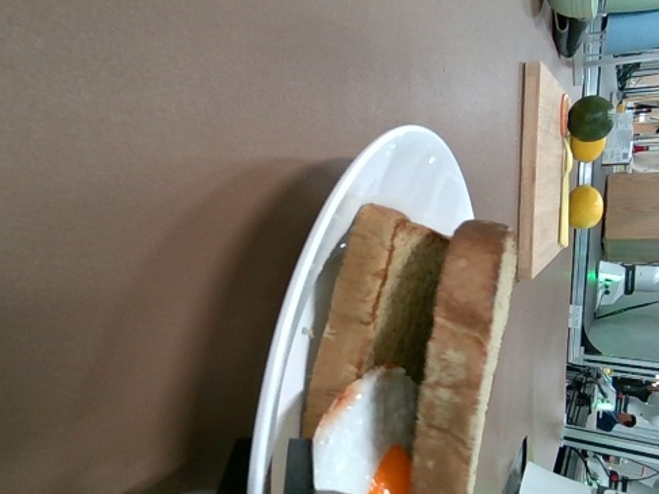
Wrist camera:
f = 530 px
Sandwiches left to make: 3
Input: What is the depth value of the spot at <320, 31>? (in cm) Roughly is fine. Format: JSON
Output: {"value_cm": 20}
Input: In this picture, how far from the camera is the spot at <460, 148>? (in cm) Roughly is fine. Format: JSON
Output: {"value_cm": 38}
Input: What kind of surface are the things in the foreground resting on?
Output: They are resting on a plain brownish tabletop.
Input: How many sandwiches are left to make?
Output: There are 3 sandwiches left to make.
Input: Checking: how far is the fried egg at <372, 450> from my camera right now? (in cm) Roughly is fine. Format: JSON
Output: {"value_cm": 18}
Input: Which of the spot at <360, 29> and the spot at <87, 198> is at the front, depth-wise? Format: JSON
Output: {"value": "spot at <87, 198>"}
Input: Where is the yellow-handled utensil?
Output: It is lying on the wooden board.
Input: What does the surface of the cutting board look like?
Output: Smooth, light wood
